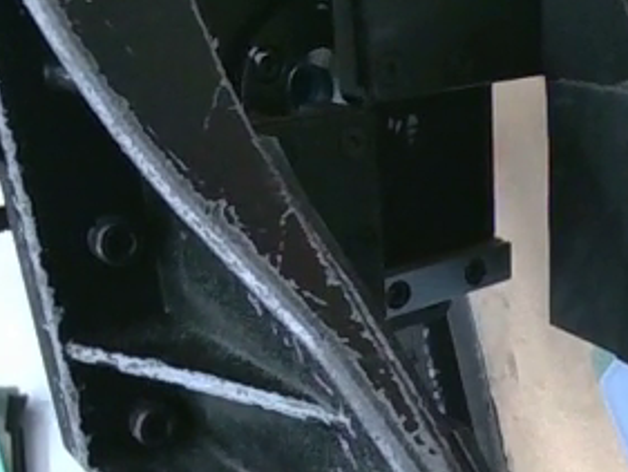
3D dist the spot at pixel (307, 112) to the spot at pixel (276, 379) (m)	0.06
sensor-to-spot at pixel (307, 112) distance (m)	0.17
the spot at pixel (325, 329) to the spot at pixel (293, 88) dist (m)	0.07
